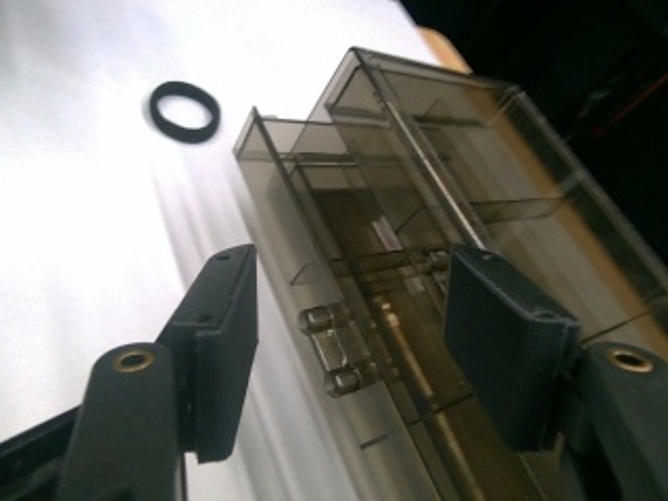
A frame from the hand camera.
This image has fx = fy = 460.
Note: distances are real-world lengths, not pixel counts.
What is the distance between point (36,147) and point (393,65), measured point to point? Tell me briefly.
7.0 in or so.

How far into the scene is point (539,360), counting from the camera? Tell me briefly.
Estimated at 2.8 in.

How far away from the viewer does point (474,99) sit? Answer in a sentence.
It's 10.4 in away.

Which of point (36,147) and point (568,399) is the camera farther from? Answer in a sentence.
Point (36,147) is the more distant one.

